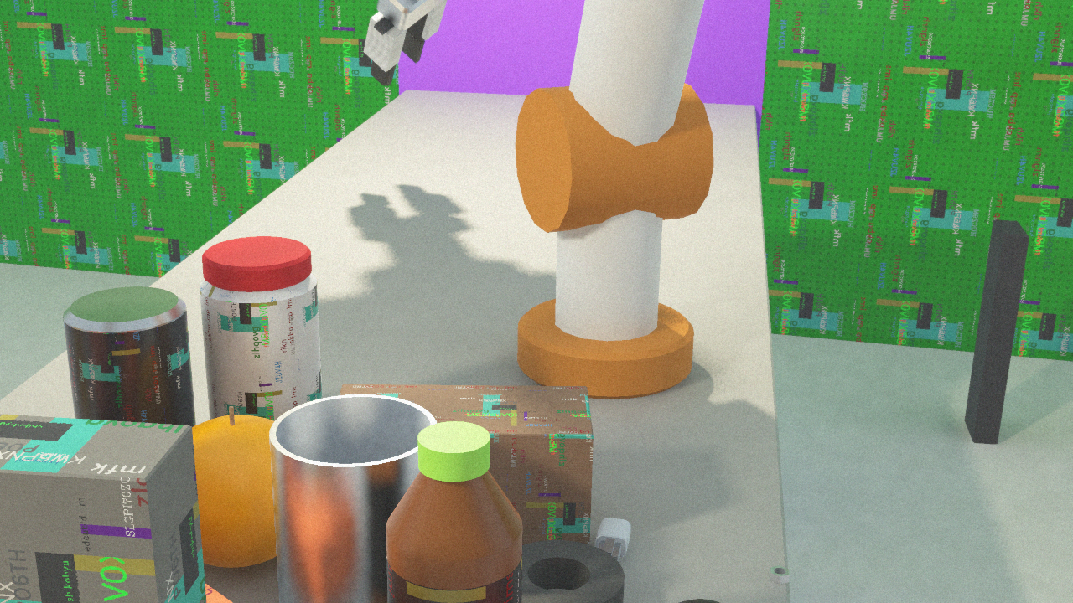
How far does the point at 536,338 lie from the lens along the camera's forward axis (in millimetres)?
915

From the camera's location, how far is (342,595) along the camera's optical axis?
60.1 cm

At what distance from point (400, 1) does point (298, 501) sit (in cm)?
72.8

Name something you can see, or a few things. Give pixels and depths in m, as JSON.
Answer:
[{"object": "jar", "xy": [260, 327], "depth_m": 0.721}, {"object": "plug", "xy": [614, 537], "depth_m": 0.699}]

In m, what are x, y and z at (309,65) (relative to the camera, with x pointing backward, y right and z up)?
(-3.196, -0.565, 0.588)

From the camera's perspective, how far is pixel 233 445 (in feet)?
2.163

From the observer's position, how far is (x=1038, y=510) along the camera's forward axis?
2.351 metres

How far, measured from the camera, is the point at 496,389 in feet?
2.424

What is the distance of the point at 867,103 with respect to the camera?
293.5cm

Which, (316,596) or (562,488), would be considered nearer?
(316,596)

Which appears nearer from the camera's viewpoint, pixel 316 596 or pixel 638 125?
pixel 316 596

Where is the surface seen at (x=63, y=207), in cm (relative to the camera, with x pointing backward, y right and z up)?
(-348.3, -128.6, 25.6)

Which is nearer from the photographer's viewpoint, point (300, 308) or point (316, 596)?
point (316, 596)

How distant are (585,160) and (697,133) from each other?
0.086 meters

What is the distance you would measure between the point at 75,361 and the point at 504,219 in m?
0.663

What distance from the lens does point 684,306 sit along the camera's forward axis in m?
1.083

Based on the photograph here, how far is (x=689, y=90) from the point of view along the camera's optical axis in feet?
2.926

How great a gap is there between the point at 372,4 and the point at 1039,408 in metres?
1.796
